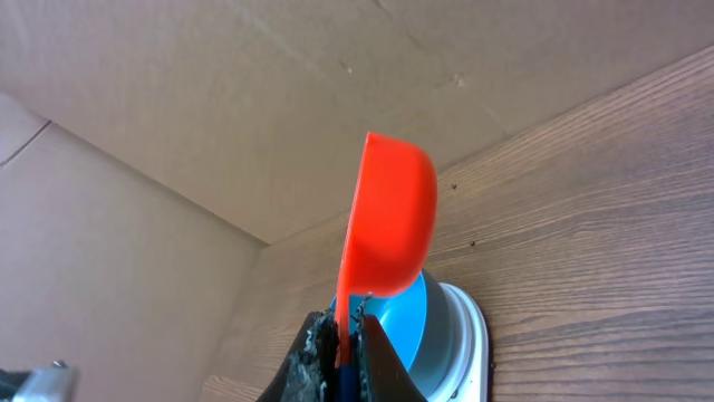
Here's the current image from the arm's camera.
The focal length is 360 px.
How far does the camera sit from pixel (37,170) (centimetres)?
78.5
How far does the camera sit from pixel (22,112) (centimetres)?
78.8
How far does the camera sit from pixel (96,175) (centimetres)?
84.6
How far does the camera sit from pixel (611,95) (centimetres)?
40.0
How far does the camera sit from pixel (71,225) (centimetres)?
80.3
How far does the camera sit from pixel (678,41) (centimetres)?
34.7
